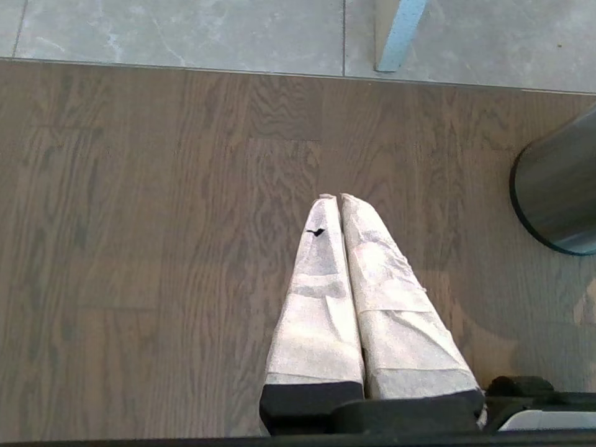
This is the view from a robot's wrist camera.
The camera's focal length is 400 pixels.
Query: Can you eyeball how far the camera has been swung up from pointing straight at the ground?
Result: 14°
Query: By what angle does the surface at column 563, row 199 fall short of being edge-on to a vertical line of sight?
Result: 1°
